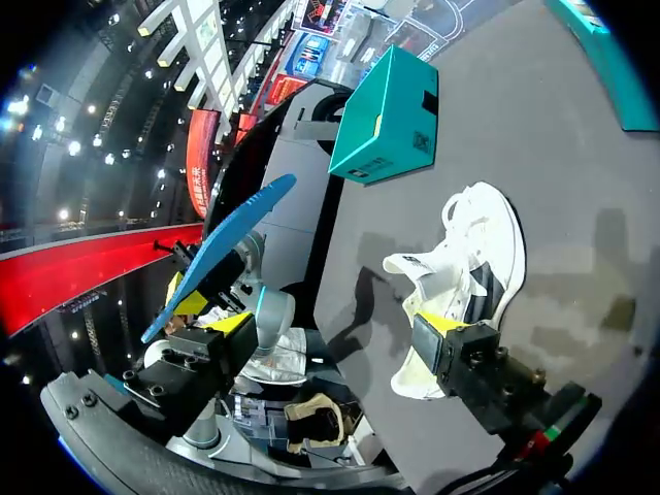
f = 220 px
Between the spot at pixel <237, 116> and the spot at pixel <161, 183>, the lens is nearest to the spot at pixel <161, 183>.
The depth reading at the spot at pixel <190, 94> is 3.97 metres.
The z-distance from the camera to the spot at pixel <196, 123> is 4.35 metres.
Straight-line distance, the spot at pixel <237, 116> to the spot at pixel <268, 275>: 4.74 metres.
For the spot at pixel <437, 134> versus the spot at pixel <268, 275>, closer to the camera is the spot at pixel <437, 134>.
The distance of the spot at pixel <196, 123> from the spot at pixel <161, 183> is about 1.81 metres.
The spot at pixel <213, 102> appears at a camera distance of 4.48 metres.
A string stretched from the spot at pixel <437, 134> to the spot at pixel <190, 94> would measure 6.54 metres.
